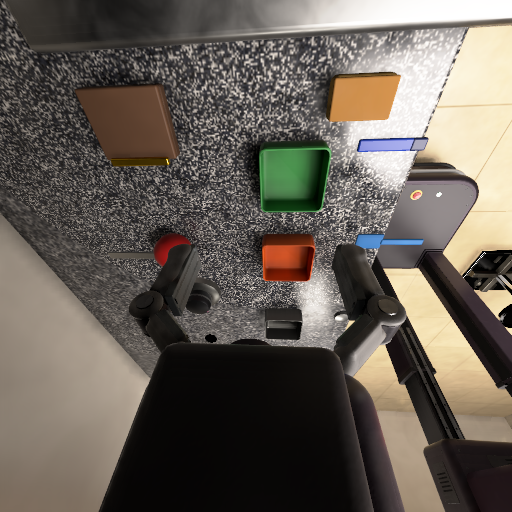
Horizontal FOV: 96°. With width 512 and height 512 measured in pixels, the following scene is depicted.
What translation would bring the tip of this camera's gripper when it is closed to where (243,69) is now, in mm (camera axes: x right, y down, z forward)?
(-21, -235, 168)

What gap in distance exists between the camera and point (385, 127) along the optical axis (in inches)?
12.67

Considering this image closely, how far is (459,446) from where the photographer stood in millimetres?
607

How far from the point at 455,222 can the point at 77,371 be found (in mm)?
1638

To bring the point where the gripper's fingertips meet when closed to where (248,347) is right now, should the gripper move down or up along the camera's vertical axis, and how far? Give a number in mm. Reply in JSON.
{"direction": "down", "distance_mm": 17}

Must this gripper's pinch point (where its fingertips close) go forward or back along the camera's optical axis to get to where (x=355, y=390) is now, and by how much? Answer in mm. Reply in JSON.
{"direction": "back", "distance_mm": 68}

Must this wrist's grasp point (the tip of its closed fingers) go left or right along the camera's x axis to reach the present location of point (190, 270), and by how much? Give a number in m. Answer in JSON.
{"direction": "left", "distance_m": 0.036}

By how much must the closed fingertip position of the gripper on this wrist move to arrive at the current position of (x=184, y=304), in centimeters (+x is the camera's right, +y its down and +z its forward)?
(-3.7, 2.3, -1.7)

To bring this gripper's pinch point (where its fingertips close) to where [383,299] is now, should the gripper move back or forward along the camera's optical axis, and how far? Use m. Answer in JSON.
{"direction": "back", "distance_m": 0.036}

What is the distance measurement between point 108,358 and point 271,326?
1.863 feet

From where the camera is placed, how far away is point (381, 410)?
3.918 meters

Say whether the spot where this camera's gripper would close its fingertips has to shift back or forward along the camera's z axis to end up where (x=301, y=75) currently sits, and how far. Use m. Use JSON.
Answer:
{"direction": "forward", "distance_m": 0.169}

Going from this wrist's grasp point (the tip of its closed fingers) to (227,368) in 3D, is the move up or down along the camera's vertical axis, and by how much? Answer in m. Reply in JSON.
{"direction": "down", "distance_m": 0.019}

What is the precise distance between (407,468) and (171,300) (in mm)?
5074

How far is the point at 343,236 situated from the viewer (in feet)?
1.478

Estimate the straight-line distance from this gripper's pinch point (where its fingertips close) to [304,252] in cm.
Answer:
37.3

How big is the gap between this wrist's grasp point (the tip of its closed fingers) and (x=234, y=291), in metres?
0.477

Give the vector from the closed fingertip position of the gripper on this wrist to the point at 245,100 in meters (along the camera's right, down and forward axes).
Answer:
(-0.019, -0.211, 0.190)

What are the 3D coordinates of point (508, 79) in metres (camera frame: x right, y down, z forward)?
(1.064, -0.744, 0.960)

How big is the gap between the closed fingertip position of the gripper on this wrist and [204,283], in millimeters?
447
